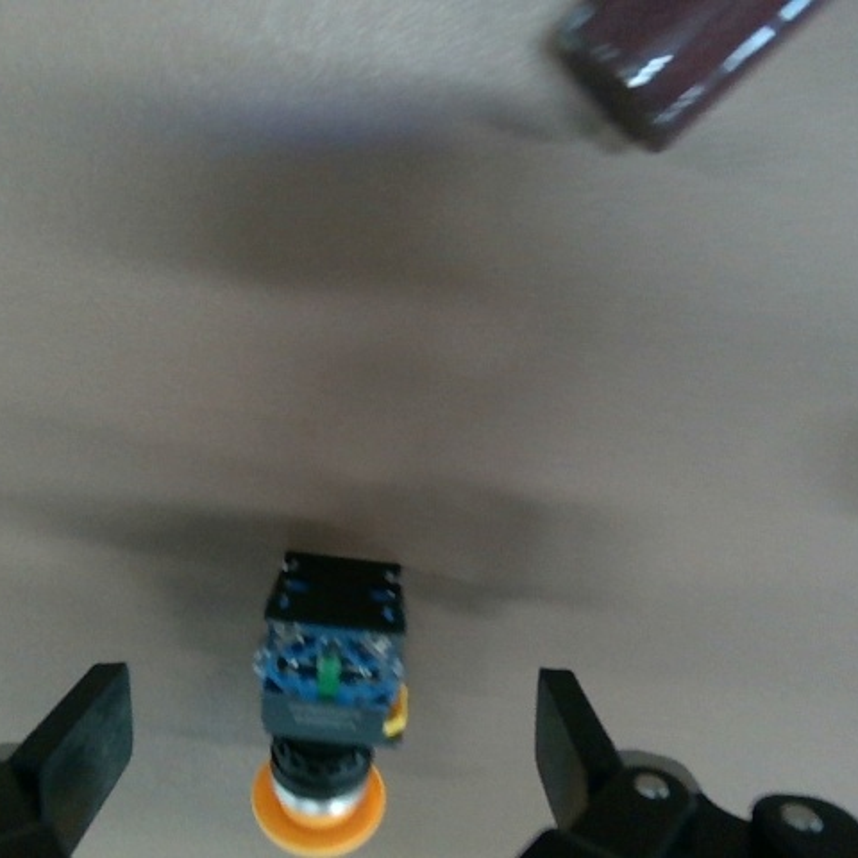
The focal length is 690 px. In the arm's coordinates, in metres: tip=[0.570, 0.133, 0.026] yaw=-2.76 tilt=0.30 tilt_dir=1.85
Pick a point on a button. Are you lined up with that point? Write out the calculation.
Button: pixel (329, 705)
Where the gripper would land: (342, 661)
Gap right in the image ≈ -0.004 m
Gap up in the image ≈ -0.012 m
Image right, in the arm's axes = (cos(yaw), sin(yaw)) = (cos(-2.76), sin(-2.76)) = (-0.928, -0.372)
Image up, in the arm's axes = (-sin(yaw), cos(yaw)) = (0.372, -0.928)
Move = gap right × image right + gap up × image up = -0.004 × (-0.928, -0.372) + (-0.012) × (0.372, -0.928) = (-0.001, 0.013) m
Goal = tip + move = (0.570, 0.133) + (-0.001, 0.013) = (0.569, 0.146) m
Length of the move = √((-0.001)² + 0.013²) = 0.013 m
Lined up (within 0.02 m)? 0.013 < 0.02, so yes
